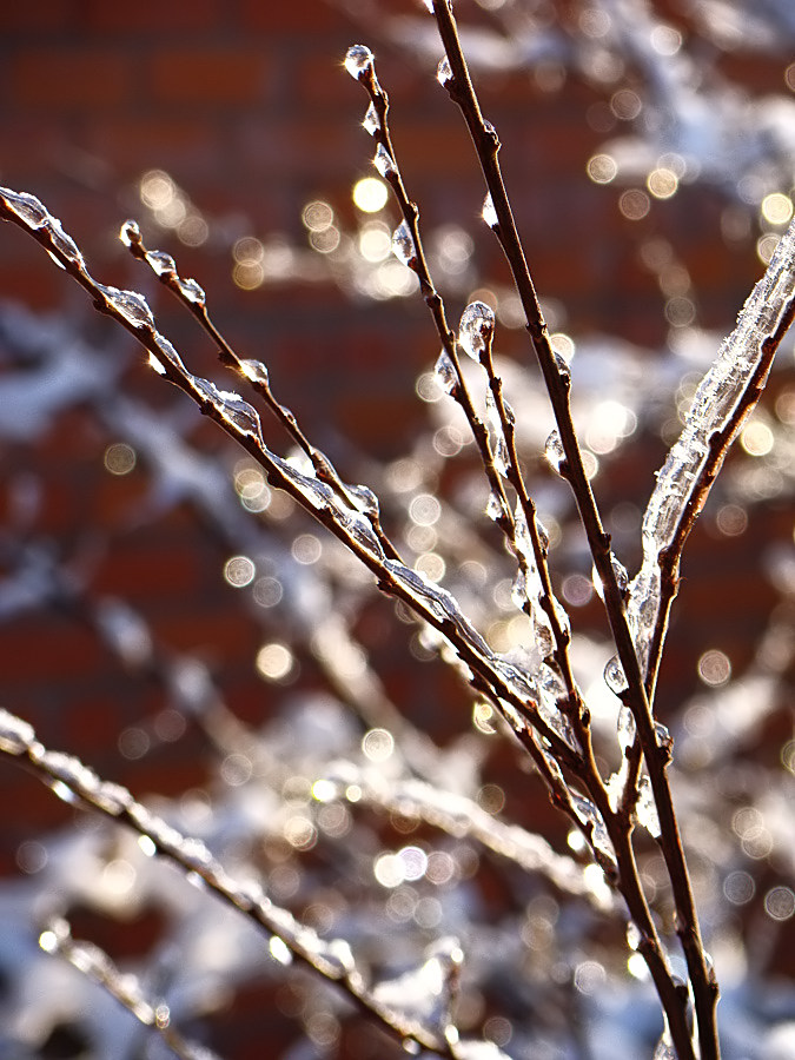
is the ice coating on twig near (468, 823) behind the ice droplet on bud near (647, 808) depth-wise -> Yes.
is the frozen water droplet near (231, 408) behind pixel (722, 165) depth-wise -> No.
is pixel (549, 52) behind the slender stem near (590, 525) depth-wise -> Yes.
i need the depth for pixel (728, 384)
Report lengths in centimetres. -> 25.4
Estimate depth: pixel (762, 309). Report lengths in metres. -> 0.252
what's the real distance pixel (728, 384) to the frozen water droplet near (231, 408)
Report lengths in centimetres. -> 8.3
